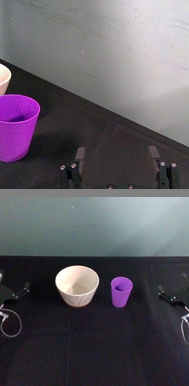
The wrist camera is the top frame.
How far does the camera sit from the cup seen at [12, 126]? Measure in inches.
7.5

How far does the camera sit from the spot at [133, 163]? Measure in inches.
11.8

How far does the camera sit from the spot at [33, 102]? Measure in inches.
9.4

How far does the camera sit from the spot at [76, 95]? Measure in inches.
17.6

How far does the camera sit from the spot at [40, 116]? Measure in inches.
13.7

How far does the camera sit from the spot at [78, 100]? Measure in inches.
17.1

